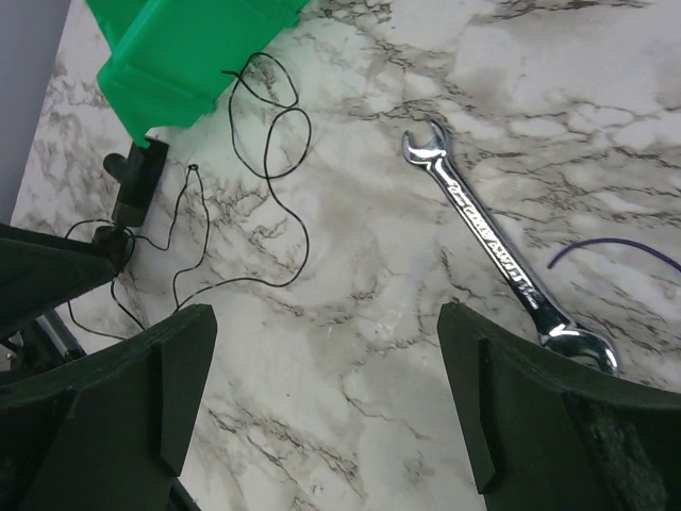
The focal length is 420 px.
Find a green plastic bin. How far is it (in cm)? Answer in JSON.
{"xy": [162, 79], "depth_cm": 27.1}
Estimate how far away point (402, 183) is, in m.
0.23
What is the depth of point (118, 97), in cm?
26.7
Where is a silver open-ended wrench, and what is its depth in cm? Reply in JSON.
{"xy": [564, 335], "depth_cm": 17.6}
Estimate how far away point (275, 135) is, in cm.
28.1
